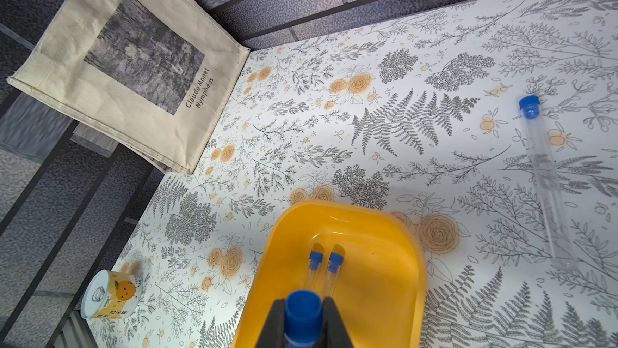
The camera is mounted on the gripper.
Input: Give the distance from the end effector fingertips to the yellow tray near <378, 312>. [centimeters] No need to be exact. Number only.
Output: 19
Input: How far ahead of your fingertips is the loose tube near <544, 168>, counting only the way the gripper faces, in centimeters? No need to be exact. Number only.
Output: 14
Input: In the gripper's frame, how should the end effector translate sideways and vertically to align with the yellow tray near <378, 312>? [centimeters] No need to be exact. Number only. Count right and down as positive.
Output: [8, 14]
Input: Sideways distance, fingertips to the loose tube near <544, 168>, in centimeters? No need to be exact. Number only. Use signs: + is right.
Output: 23
